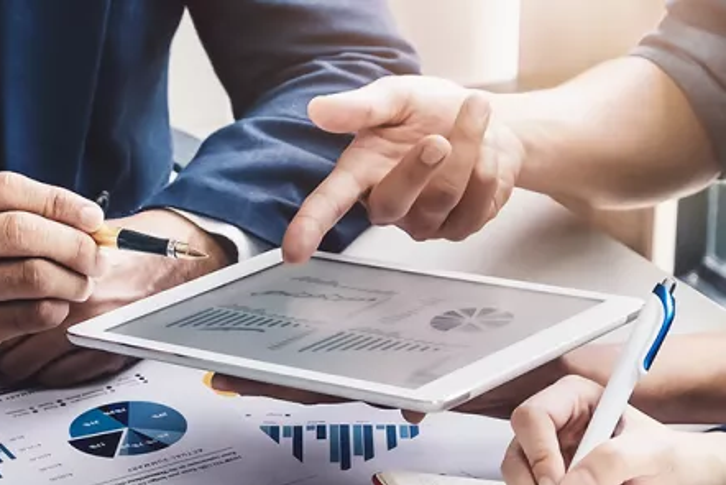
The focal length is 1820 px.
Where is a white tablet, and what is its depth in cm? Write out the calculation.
Location: (360, 326)
Edges: (79, 326), (626, 321)
Span in the image = √((626 - 79)² + (326 - 321)²) = 547 px
Real span ≈ 25.4 cm
Depth = focal length × real span / span in the image = 1820 × 25.4 / 547 = 84.5 cm
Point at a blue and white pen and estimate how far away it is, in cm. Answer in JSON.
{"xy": [628, 374], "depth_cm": 76.6}
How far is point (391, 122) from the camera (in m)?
1.01
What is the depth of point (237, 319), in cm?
86.7
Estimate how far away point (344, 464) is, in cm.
86.9
